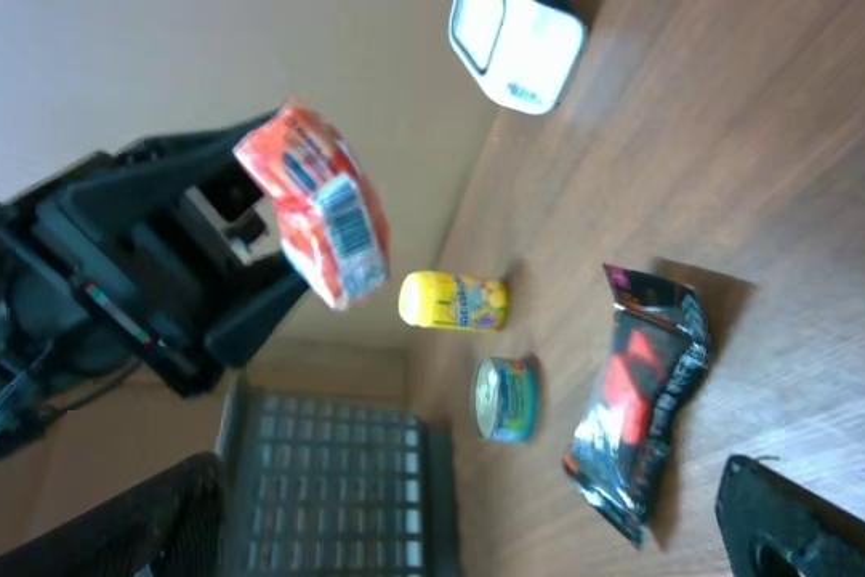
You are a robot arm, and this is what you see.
the barcode at (354, 223) relative to the jaws, all three axes please
No need to be exact. Reply in plain English.
For the tool tip to get to the barcode at (354, 223), move it 2 inches to the left, 1 inch up and 4 inches forward.
Relative to the gripper, how far over to the left or right is the orange-and-white packet at (313, 202)? No need to be exact. Reply in plain English.
For the fingers to line up with the orange-and-white packet at (313, 202), the hand should shift 2 inches to the left.
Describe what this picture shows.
A black robotic gripper holds an orange-and-white packet near a wooden surface with a yellow bottle, a small teal can, a black-and-red packet and a white container on it.
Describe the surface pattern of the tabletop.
Brown wood grain
From the tips of the fingers, how far forward along the approach axis is the orange-and-white packet at (313, 202)? No need to be exact. Reply in plain English.
Only counting the approach direction, the orange-and-white packet at (313, 202) is forward of the fingertip plane by 4 inches.
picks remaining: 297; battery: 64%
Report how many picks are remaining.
There are 297 picks remaining.
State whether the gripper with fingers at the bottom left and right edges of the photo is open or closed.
The gripper is open, with its two fingers spread wide apart.
